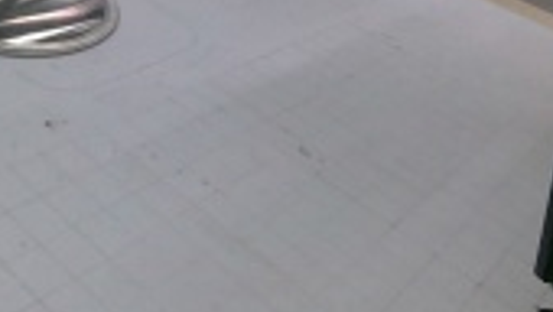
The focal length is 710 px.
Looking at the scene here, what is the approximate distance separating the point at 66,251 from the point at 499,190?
0.880 ft

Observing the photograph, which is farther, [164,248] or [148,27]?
[148,27]

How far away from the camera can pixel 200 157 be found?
38.5 cm

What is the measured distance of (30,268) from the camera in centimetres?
28.8

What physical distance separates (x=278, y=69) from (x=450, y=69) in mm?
153

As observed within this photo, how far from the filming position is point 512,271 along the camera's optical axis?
1.289ft

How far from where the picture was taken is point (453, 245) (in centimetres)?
39.5

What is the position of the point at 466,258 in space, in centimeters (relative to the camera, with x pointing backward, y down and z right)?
(-39.0, 5.1, 9.3)

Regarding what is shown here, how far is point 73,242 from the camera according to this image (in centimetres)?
30.8

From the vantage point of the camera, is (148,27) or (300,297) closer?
(300,297)

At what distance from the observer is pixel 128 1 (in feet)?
1.666

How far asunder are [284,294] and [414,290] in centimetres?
6.8

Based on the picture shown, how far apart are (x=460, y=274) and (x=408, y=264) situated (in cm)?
2.7

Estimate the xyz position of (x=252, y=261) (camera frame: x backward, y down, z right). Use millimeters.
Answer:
(-336, 49, -13)

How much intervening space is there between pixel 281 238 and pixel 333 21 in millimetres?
276

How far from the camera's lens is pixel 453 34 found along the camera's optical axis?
63.5cm

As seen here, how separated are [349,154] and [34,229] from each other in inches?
7.84

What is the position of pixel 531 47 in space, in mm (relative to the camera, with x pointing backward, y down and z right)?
(-664, -97, 216)

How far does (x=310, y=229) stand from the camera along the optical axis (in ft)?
1.206

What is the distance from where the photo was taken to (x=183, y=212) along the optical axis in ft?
1.138
